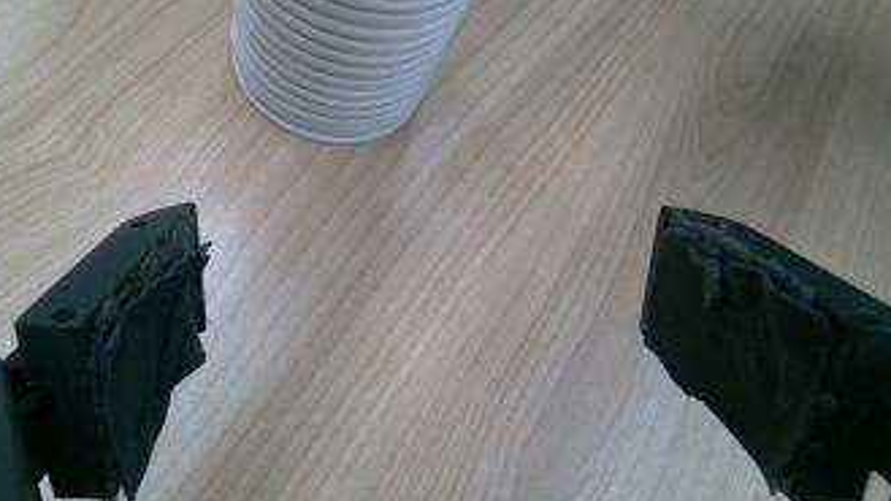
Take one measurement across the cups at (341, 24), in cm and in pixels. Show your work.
True span ≈ 7.2 cm
Opposite edges: (231, 24), (459, 24)
Span in the image = 459 − 231 = 228 px
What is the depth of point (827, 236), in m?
0.24
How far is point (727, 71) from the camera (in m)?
0.27
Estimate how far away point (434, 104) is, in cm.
22.4
